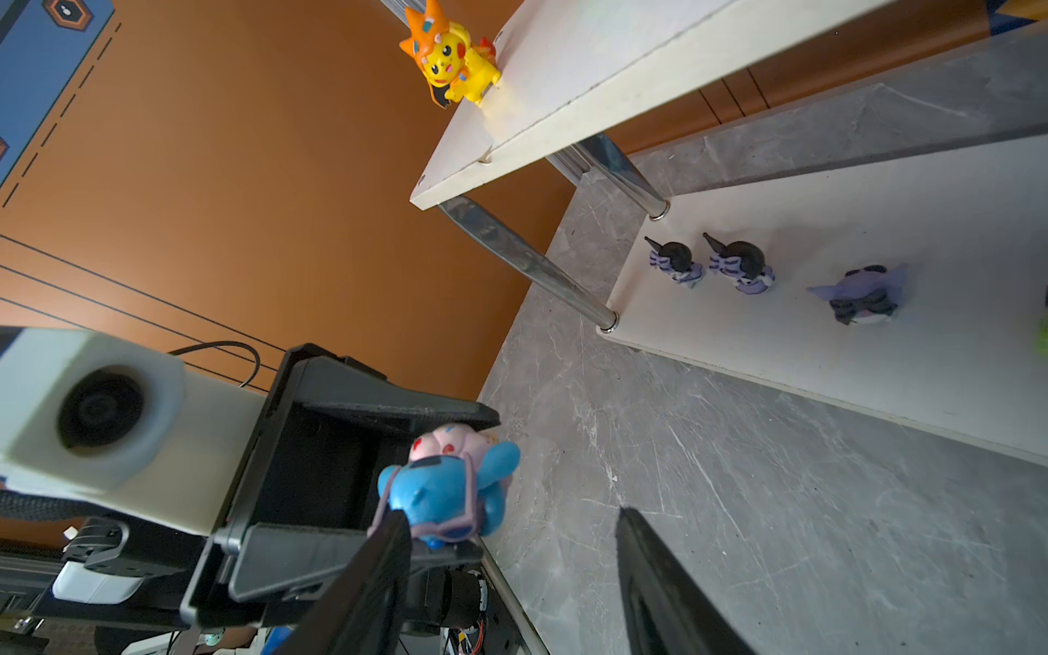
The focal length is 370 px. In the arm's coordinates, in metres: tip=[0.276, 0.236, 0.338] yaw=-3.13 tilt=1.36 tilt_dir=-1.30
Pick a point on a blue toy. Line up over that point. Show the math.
Blue toy: at (449, 494)
Spot straight below the gripper: (882, 644)
Gap right in the picture ≈ -0.016 m
Gap up in the picture ≈ 0.009 m
Picture right, in the arm's axes = (cos(yaw), sin(yaw)) = (cos(-3.13), sin(-3.13)) = (-1.000, -0.012)
Picture up, in the arm's axes = (-sin(yaw), cos(yaw)) = (0.012, -1.000)
Move = gap right × picture right + gap up × picture up = -0.016 × (-1.000, -0.012) + 0.009 × (0.012, -1.000) = (0.016, -0.009) m
New position = tip + move = (0.276, 0.236) + (0.016, -0.009) = (0.292, 0.227) m
Length of the move = √(0.016² + (-0.009)²) = 0.018 m
Lined up before moving (within 0.02 m)? 0.018 < 0.02, so yes
